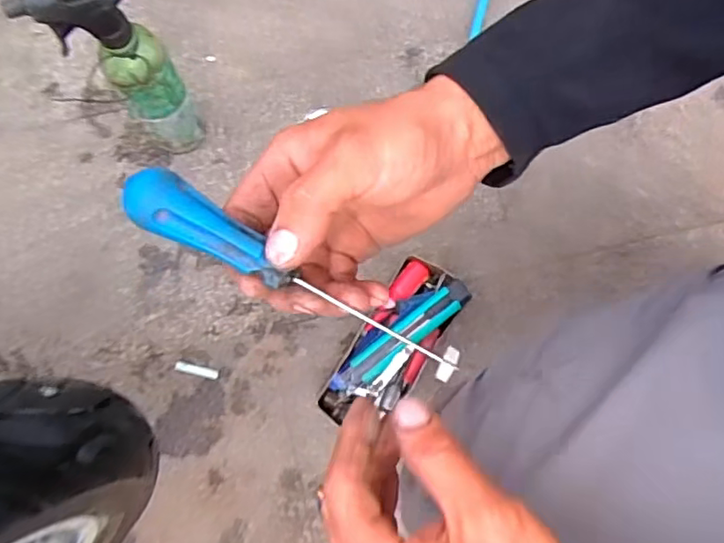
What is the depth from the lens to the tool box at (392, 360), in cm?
63.9
